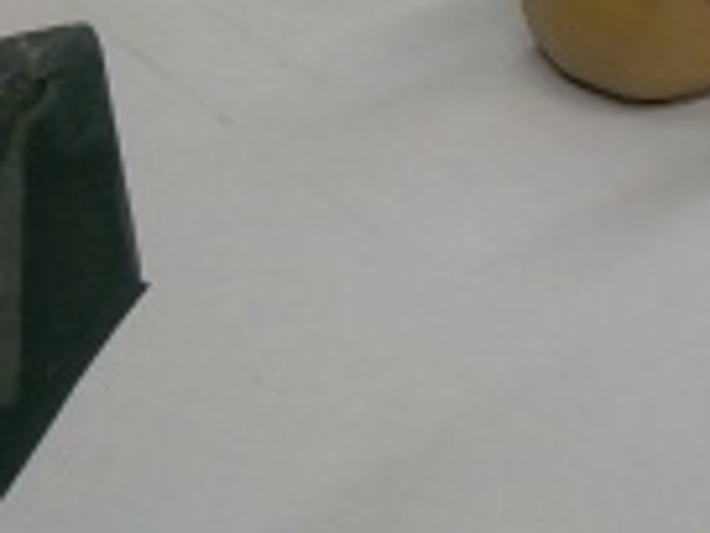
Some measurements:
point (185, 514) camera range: 20.3 cm
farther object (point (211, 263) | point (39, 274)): point (211, 263)
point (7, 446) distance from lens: 8.0 cm
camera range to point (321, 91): 31.7 cm
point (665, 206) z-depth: 25.7 cm
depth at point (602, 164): 27.5 cm
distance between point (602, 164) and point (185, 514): 13.1 cm
